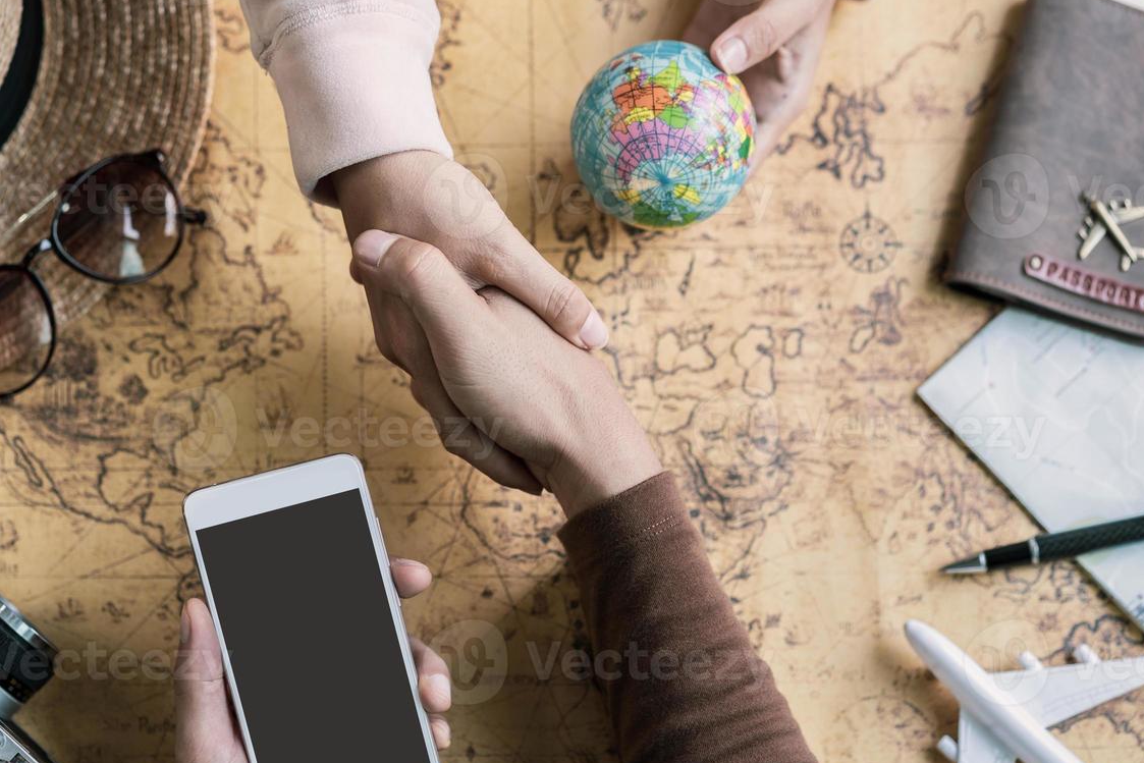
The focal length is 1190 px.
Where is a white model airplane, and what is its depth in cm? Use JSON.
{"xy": [1026, 738], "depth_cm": 50.6}
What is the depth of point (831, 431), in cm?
54.3
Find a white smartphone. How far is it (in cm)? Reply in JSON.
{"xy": [315, 650], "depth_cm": 45.9}
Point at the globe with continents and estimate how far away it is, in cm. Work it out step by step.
Location: (662, 134)
Opposite edges: (650, 227), (675, 42)
Apparent size = √((675 - 650)² + (227 - 42)²) = 187 px
Real size ≈ 7.3 cm
Depth = focal length · real size / apparent size = 1190 · 7.3 / 187 = 46.5 cm
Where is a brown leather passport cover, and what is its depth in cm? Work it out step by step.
Location: (1100, 145)
Opposite edges: (1049, 313), (1140, 10)
Apparent size = √((1140 - 1049)² + (313 - 10)²) = 316 px
Real size ≈ 14.5 cm
Depth = focal length · real size / apparent size = 1190 · 14.5 / 316 = 54.6 cm
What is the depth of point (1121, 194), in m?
0.547
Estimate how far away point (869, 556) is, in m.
0.536
